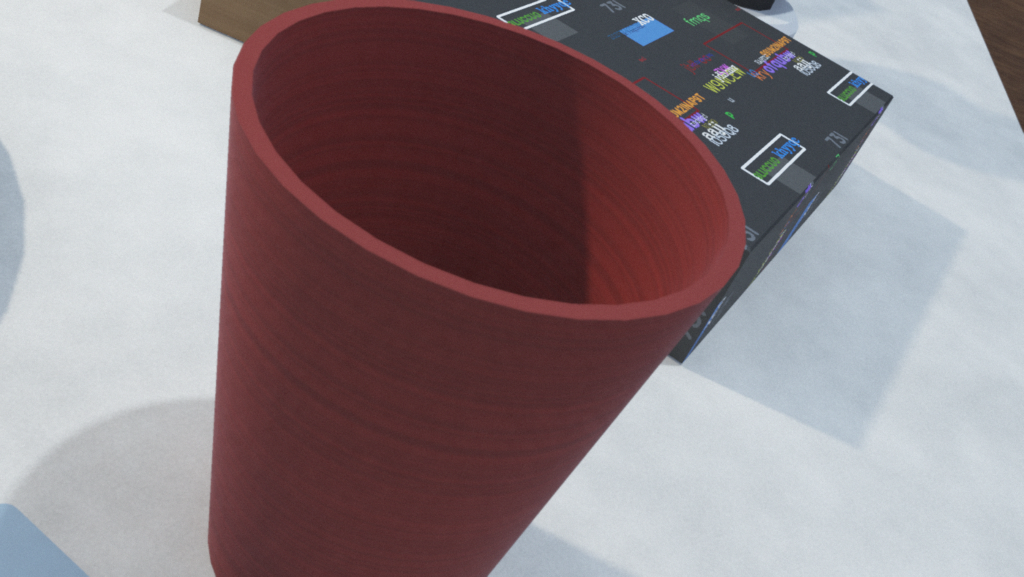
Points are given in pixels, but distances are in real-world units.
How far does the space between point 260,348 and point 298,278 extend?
0.069ft

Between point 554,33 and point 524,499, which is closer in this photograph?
point 524,499

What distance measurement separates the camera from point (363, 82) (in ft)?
0.63

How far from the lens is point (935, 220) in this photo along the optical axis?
0.47 meters

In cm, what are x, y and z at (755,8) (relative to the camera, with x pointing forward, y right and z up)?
(49.1, 11.7, 13.4)

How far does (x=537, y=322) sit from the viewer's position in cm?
13.4

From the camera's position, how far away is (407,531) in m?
0.17

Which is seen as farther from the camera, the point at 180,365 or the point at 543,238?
the point at 180,365

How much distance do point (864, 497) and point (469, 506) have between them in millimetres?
177

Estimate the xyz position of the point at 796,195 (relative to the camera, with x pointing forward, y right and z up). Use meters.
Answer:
(0.328, 0.091, 0.030)

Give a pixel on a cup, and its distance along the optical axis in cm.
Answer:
(403, 354), 14.1 cm

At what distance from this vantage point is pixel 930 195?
0.49 metres

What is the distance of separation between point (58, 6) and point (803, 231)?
292mm

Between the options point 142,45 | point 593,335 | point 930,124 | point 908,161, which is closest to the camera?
point 593,335

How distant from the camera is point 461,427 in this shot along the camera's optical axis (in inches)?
5.92

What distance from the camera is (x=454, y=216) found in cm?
21.7

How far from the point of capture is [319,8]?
0.579 ft

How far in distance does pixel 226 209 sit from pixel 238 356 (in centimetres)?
2.4
